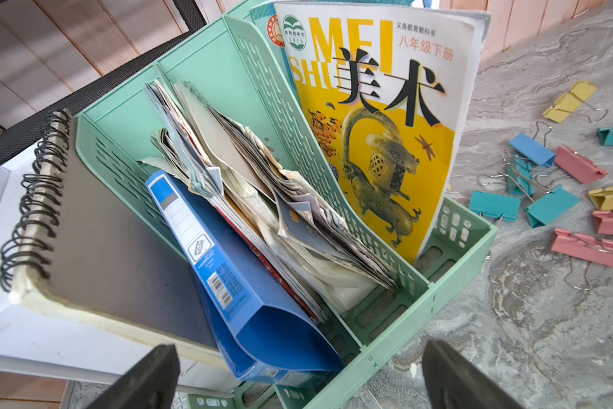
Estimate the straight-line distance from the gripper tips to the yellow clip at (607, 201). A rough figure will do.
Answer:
~39 cm
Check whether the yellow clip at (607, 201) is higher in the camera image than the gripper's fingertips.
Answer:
yes
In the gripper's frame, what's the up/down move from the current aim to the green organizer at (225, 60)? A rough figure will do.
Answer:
up by 9 cm
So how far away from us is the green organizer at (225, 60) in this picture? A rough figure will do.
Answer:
~27 cm
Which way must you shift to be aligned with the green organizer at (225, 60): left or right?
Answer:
left
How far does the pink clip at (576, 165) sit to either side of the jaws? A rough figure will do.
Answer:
right by 34 cm
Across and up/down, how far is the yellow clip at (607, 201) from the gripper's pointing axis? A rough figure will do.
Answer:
right by 34 cm, down by 4 cm
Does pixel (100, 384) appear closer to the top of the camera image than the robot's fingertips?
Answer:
no
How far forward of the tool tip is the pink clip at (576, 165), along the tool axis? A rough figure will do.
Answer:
~24 cm
